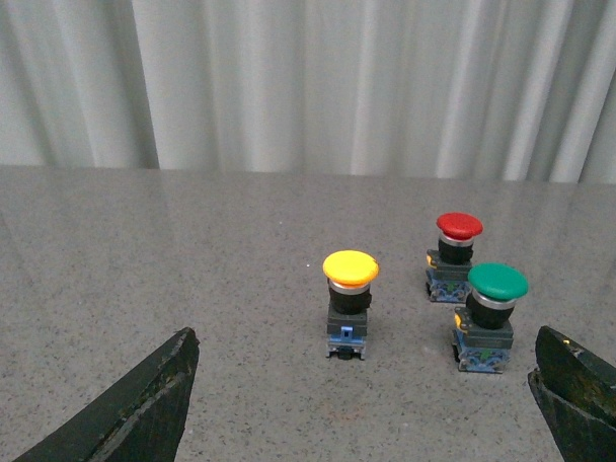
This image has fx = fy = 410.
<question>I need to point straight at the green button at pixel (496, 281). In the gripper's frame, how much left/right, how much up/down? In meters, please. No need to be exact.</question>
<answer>The sideways and vertical offset from the gripper's axis to the green button at pixel (496, 281) is 0.11 metres to the right and 0.08 metres down.</answer>
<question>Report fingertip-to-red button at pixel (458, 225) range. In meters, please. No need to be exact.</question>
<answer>Distance is 0.26 metres.</answer>
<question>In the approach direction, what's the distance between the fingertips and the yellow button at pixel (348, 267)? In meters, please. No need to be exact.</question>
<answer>0.16 metres or so.</answer>
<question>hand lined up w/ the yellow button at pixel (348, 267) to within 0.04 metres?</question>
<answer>No</answer>
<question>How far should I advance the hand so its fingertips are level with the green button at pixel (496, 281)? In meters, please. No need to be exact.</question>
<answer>Approximately 0.14 metres.</answer>
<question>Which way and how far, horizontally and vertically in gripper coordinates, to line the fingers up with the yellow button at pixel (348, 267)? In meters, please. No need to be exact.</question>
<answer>You'd move 0.01 metres to the right and 0.08 metres down.</answer>
